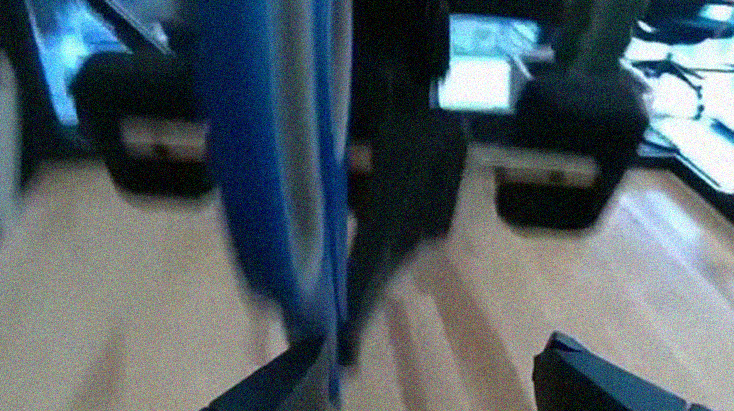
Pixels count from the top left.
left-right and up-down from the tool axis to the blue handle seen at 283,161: 2.5 centimeters left, 4.2 centimeters up
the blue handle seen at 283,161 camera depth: 7.8 centimeters
